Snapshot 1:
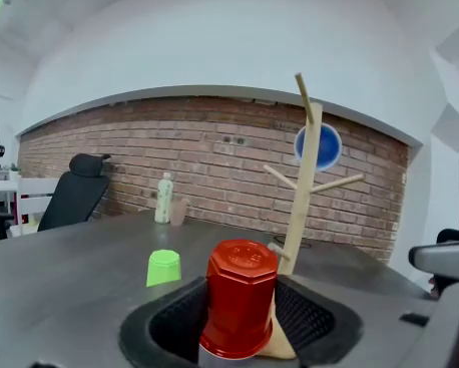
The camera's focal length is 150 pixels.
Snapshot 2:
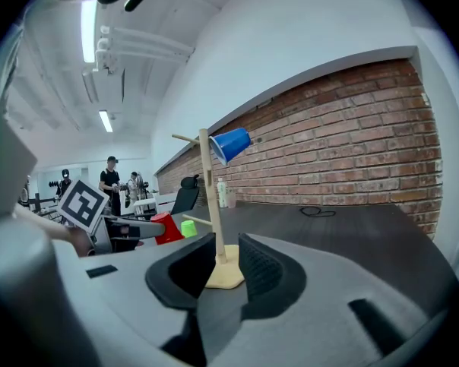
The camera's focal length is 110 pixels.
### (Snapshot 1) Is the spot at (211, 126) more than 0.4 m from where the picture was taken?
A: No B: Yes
B: Yes

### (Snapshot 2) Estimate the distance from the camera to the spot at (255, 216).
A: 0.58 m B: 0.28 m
A: 0.58 m

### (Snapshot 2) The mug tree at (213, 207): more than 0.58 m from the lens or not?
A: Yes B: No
B: No

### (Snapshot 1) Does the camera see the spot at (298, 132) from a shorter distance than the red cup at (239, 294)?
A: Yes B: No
B: No

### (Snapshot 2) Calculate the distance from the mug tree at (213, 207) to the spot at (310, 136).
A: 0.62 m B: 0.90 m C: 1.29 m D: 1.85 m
A: 0.62 m

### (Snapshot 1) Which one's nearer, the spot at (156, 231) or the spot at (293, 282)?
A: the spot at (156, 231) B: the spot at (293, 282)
B: the spot at (293, 282)

